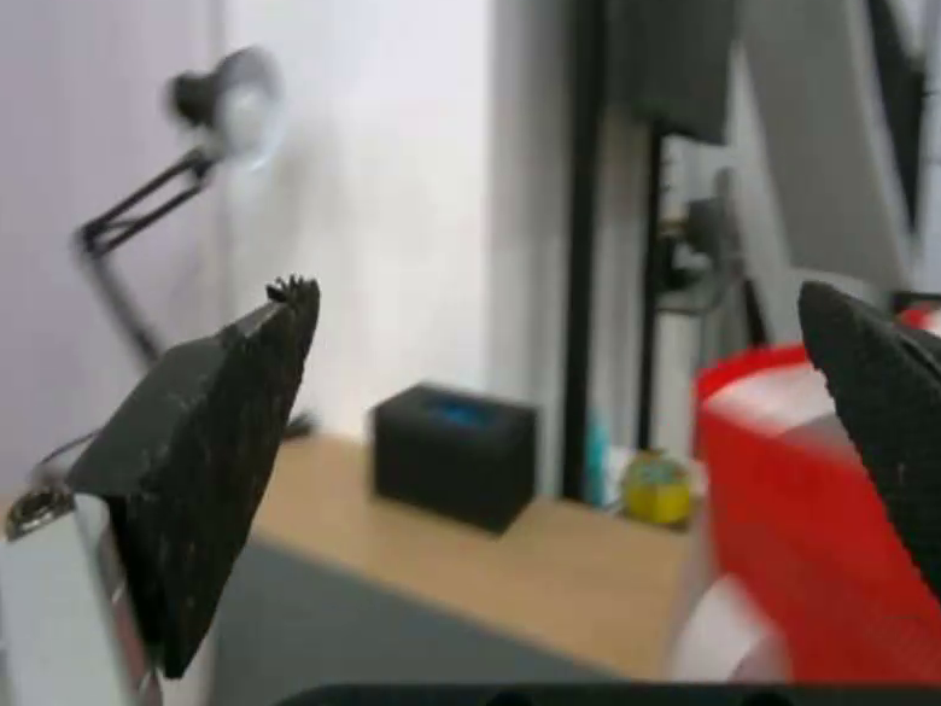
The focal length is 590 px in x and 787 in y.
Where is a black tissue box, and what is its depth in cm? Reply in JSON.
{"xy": [453, 449], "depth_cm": 73.1}
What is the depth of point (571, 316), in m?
0.915
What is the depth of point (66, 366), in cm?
116.7
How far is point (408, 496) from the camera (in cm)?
77.0
